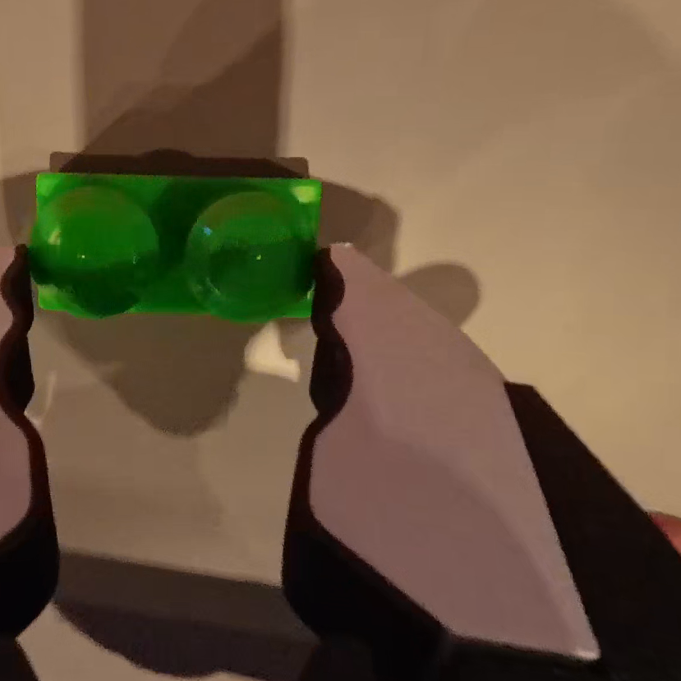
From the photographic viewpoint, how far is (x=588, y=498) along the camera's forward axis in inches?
3.33

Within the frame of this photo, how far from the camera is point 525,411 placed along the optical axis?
0.313ft

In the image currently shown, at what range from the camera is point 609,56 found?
17.1 cm

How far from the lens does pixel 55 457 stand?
17.0cm

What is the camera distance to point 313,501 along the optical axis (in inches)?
3.00
